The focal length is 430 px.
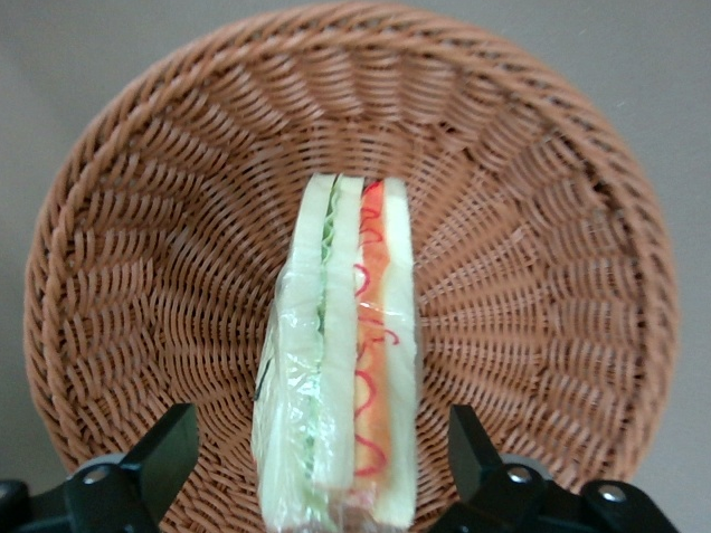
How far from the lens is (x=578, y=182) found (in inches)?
7.59

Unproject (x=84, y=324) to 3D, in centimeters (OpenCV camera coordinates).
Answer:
(-13.1, 2.8, 20.8)

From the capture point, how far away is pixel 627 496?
9.2 cm

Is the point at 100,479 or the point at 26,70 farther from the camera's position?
the point at 26,70

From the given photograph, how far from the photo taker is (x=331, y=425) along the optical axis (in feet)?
0.434

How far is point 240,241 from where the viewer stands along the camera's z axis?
0.751 feet

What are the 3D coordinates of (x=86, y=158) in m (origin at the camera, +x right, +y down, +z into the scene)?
(-0.112, -0.045, 0.181)

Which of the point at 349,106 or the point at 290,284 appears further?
the point at 349,106

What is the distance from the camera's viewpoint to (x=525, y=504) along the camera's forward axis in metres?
0.093

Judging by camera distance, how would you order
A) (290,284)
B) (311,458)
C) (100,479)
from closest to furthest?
1. (100,479)
2. (311,458)
3. (290,284)

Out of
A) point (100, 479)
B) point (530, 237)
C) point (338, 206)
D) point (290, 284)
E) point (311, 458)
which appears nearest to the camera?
point (100, 479)

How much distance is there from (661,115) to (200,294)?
0.265 m

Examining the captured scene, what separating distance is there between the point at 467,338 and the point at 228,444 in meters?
0.148

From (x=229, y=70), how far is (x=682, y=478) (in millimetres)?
339

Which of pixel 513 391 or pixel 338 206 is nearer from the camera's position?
pixel 338 206

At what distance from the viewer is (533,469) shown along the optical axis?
10.5cm

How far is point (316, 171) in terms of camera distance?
22.0 centimetres

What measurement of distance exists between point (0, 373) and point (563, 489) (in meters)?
0.304

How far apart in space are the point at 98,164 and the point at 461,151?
0.167 meters

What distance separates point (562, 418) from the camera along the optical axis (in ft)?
0.739

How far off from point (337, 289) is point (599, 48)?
19.3 centimetres

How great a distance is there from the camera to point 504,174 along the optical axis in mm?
219

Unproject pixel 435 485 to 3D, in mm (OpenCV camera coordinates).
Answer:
(46, 127, 247)
